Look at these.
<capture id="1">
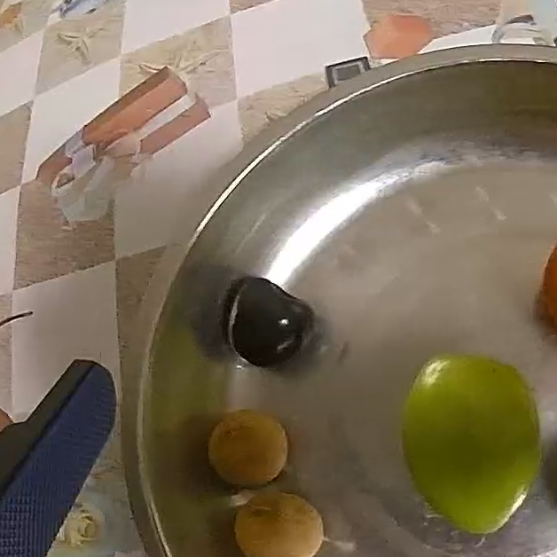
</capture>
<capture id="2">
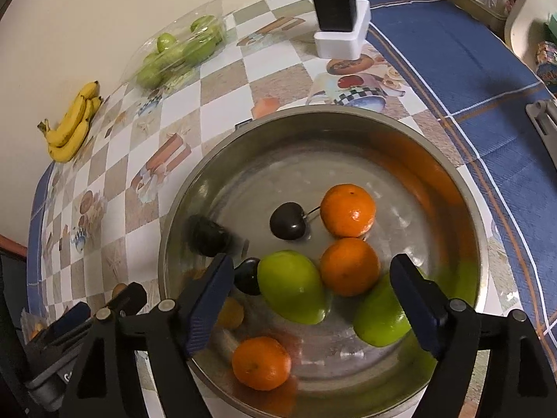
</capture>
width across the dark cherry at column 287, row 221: 1.1 inches
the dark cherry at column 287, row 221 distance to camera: 6.5 inches
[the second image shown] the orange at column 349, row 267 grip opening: 1.4 inches
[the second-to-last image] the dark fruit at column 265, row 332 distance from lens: 6.8 inches
